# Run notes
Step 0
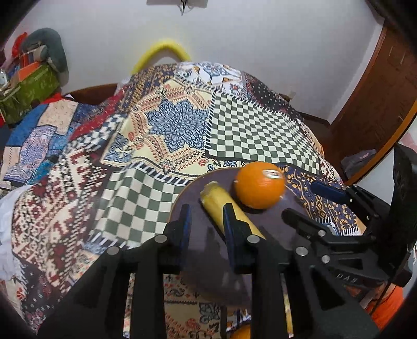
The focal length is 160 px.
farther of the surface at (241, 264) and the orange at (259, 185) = The orange at (259, 185).
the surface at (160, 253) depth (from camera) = 2.8 in.
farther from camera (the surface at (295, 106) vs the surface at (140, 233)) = The surface at (295, 106).
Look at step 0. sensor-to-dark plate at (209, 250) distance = 6.3 in.
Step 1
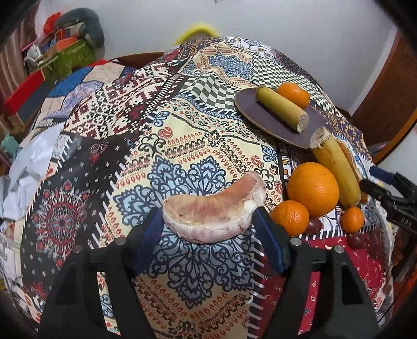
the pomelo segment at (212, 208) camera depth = 4.8 in.
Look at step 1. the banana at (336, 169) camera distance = 5.6 in.
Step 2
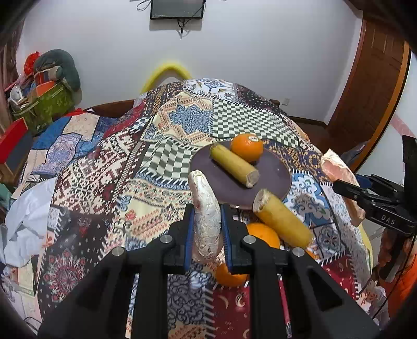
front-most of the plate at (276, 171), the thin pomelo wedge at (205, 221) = The thin pomelo wedge.
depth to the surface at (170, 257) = 2.7 in.
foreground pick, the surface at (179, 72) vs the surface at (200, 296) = The surface at (200, 296).
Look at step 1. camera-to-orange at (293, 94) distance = 9.2 in.
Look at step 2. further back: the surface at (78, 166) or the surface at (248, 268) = The surface at (78, 166).
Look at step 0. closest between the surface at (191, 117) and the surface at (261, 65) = The surface at (191, 117).
